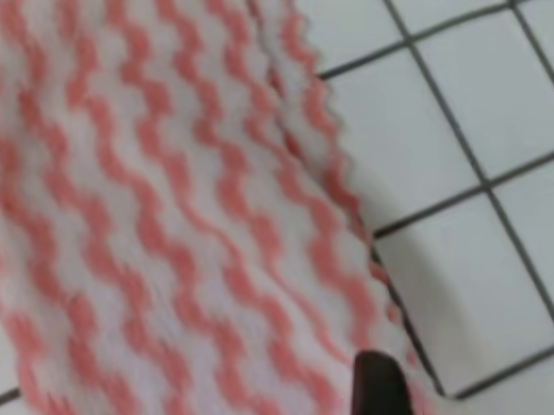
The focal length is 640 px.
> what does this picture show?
a cloth with wavy pinkish-red and white stripes lies on white tiles, with a dark gripper tip at the bottom edge.
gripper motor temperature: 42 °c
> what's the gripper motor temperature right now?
the gripper motor is at 42 °c.
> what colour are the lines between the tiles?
dark grey
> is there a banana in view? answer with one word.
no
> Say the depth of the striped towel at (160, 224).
Close to 174 mm.
